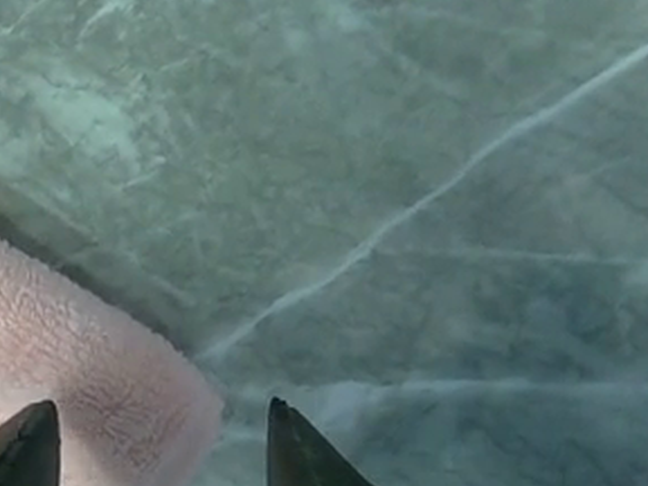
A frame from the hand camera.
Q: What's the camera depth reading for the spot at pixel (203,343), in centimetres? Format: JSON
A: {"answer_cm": 17.1}
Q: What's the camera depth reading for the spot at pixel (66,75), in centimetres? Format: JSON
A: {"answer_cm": 14.6}
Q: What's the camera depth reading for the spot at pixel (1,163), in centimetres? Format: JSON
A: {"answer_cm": 14.9}
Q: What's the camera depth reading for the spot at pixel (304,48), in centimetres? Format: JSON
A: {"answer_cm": 15.3}
